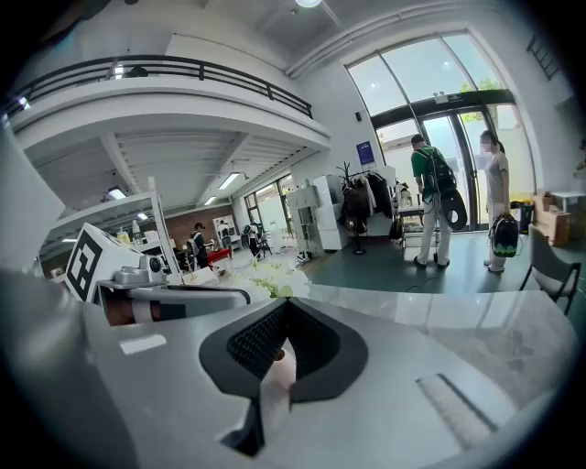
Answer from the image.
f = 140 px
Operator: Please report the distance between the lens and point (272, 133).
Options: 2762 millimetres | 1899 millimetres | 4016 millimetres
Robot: 1899 millimetres
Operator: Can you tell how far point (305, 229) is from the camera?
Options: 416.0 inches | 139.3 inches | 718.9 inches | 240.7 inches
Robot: 139.3 inches
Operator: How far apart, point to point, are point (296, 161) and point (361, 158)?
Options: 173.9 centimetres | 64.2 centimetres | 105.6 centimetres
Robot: 173.9 centimetres
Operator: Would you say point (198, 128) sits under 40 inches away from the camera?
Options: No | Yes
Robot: No
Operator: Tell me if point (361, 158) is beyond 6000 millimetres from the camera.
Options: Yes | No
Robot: No
